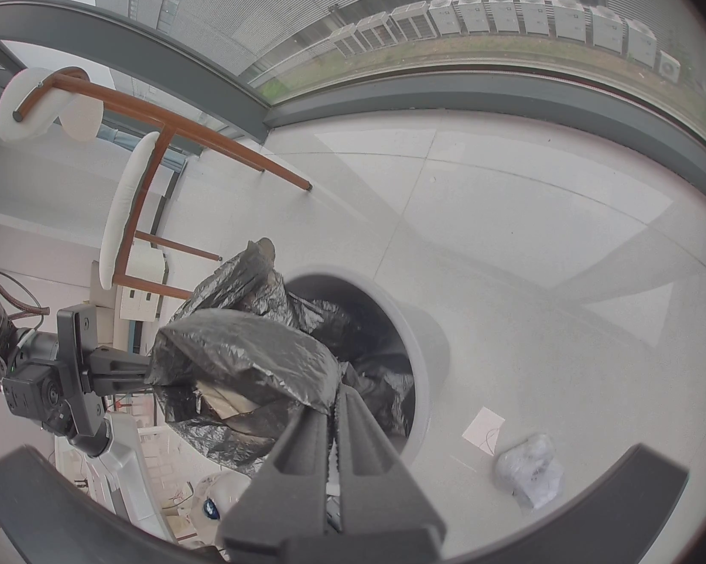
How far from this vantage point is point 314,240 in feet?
1.77

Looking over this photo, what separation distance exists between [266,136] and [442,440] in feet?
3.67

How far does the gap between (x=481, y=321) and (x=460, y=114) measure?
40.8 cm

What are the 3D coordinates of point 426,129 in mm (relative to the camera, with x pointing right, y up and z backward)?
(165, 324, -409)

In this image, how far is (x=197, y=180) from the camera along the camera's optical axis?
1383 mm

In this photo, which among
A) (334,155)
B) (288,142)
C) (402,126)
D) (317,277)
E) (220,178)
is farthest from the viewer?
(220,178)

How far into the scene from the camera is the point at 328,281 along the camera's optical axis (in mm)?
205

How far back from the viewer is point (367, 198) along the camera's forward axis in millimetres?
469

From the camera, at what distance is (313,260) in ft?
1.75

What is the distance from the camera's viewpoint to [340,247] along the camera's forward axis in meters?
0.49

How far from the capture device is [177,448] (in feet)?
3.40

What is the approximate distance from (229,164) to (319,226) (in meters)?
0.91

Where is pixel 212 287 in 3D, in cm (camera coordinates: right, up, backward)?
(-12.2, -0.5, -17.1)

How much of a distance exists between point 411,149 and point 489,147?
16.0 cm

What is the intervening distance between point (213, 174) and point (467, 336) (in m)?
1.53

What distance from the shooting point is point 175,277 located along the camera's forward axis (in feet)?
4.27

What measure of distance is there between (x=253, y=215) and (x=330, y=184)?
0.36m

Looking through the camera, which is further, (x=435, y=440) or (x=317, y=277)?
(x=435, y=440)

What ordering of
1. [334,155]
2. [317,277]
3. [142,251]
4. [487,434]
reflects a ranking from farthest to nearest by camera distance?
[142,251] → [334,155] → [487,434] → [317,277]

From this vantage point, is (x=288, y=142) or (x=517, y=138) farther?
(x=288, y=142)

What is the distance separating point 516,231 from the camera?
30.1cm

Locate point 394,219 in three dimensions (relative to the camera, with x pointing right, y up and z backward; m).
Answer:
(0.083, 0.122, -0.426)

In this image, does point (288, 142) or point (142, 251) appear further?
point (142, 251)
